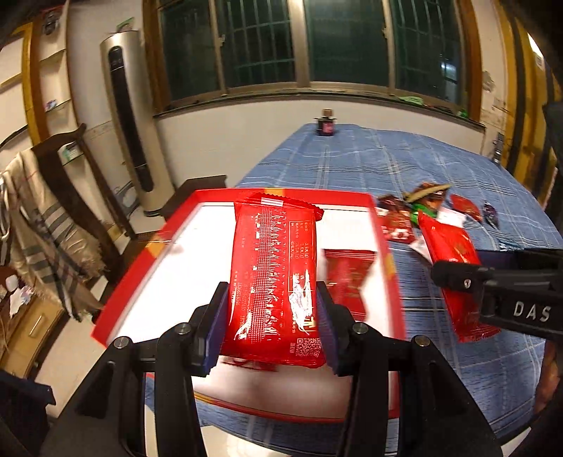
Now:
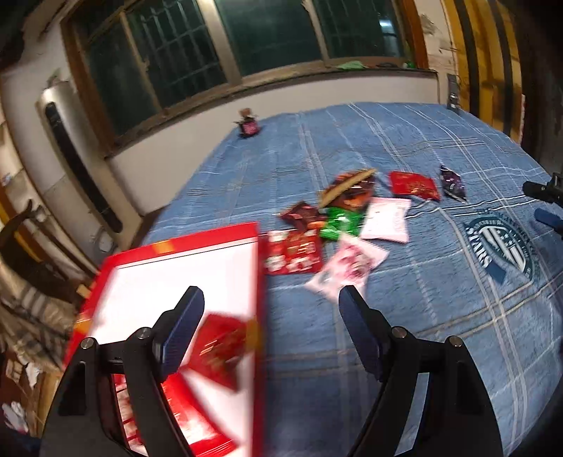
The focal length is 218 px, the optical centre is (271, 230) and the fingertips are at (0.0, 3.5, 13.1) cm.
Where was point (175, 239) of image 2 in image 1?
[287, 189]
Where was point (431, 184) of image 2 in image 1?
[478, 211]
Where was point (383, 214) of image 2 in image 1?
[449, 219]
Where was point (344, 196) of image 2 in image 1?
[428, 197]
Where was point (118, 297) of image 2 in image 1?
[199, 230]
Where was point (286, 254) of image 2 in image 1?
[388, 225]
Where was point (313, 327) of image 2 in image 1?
[411, 279]
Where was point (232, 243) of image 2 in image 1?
[342, 207]
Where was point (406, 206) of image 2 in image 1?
[463, 219]
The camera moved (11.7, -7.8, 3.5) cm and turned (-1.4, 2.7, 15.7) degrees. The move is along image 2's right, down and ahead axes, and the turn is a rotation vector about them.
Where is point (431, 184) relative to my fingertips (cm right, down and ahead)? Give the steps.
Same point in image 1: (478, 211)
Lens distortion: too large to triangulate
Depth by eye ≈ 23.8 cm
Right of the camera ≈ 22.5 cm
Down from the camera ≈ -6.5 cm
Offset = (right, down, depth) − fingertips = (22.5, -6.5, 23.8) − (0.0, 3.5, 13.1) = (22.5, -10.0, 10.7) cm
If I closed now, would that point be between the fingertips? no
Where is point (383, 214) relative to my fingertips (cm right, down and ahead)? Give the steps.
Same point in image 1: (449, 219)
Lens distortion: too large to triangulate
Depth by eye ≈ 22.8 cm
Right of the camera ≈ 13.0 cm
Down from the camera ≈ -1.9 cm
Offset = (right, down, depth) − fingertips = (13.0, -1.9, 22.8) − (0.0, 3.5, 13.1) = (13.0, -5.4, 9.7) cm
If I closed now, would that point be between the fingertips? no
